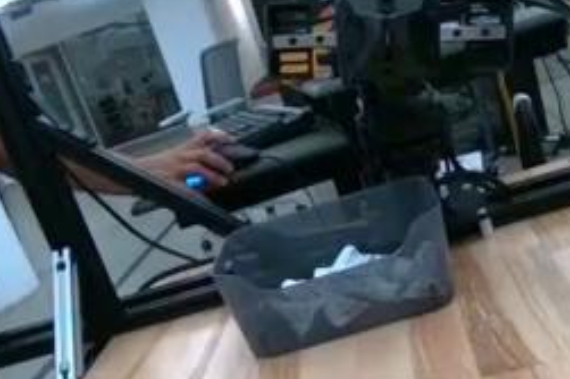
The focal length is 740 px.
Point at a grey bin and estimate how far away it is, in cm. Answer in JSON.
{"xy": [384, 219], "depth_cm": 69.7}
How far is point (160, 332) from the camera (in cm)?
76.8
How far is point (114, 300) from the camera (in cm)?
81.1
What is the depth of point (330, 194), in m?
1.212
